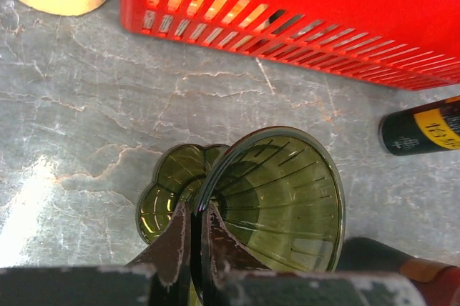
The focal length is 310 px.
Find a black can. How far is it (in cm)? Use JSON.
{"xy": [452, 124], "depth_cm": 30.7}
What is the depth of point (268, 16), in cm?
22.6
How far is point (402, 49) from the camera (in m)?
0.269
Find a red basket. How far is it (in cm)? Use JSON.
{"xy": [408, 44], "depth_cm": 25.7}
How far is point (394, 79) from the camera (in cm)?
35.6
